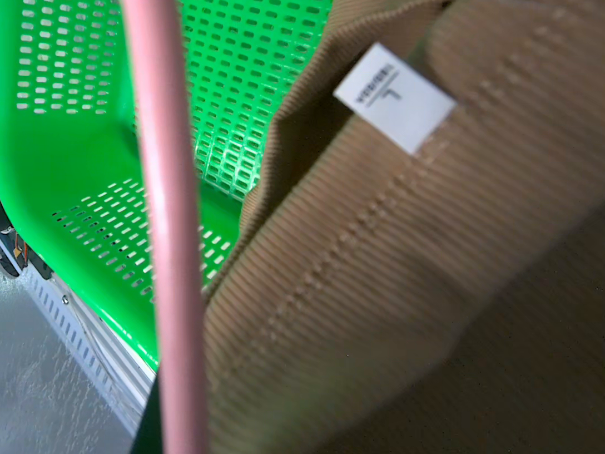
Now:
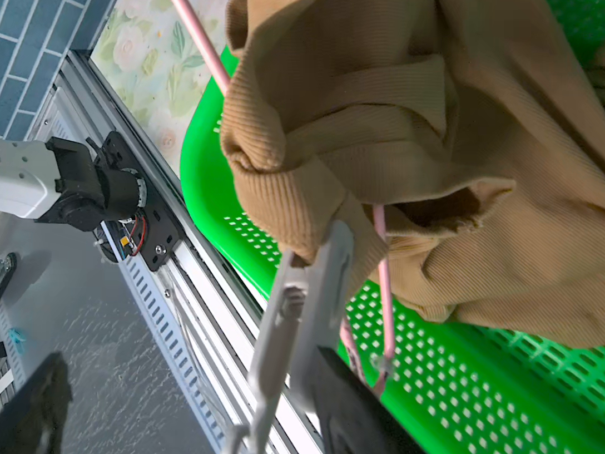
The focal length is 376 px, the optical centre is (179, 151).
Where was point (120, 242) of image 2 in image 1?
[14, 253]
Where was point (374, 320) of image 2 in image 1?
hidden
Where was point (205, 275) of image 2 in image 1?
hidden
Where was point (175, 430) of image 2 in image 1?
[109, 441]
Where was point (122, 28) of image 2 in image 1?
out of view
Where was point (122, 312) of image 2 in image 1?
[35, 329]
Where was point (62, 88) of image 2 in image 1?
out of view
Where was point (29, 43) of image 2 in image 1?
out of view
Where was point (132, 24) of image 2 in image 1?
out of view
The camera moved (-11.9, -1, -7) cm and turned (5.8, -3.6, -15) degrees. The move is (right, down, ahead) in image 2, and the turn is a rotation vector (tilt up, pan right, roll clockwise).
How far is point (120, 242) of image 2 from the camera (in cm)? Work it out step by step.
In image 1: (14, 253)
Lens distortion: small, but non-square pixels can throw off triangulation
Depth ≈ 52.7 cm
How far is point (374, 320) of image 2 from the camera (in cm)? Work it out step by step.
In image 1: hidden, so can't triangulate
Depth ≈ 26.4 cm
